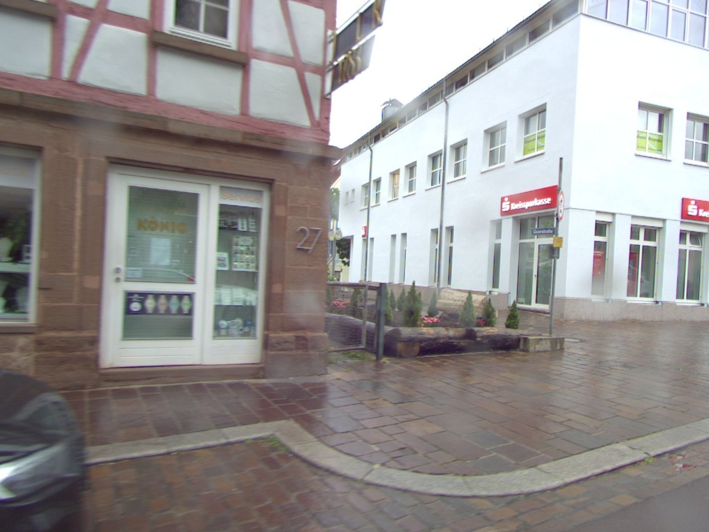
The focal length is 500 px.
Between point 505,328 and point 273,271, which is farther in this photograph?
point 505,328

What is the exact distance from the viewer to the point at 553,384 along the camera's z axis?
1502 cm

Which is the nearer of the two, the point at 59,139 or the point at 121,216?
the point at 59,139

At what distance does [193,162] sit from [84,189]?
1.16 m

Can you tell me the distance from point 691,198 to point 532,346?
1164 centimetres

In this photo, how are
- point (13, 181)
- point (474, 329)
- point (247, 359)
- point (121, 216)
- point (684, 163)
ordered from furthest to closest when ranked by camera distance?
point (684, 163) → point (474, 329) → point (247, 359) → point (121, 216) → point (13, 181)

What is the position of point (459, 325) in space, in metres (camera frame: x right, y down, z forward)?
(1.86, 1.01, 8.81)

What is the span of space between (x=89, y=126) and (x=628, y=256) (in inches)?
643

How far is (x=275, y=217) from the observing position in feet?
20.4

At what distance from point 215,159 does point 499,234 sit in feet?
46.1

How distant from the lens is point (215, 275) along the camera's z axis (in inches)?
249

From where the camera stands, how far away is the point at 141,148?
552cm

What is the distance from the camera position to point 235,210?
626 centimetres

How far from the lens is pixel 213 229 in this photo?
6237 mm

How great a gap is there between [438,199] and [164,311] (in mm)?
18171

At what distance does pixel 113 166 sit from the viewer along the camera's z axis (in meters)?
5.54

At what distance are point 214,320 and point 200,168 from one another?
1.78 metres

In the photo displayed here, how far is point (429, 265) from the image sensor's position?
2352 centimetres

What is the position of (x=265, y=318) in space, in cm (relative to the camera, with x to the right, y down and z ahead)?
(-110, 62, 618)

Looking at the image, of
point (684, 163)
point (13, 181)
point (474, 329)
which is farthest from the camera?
point (684, 163)

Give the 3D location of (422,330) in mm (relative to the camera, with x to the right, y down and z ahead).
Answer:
(1116, 1012, 8123)

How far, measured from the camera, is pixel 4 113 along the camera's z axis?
503 cm

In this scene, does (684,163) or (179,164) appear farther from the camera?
(684,163)
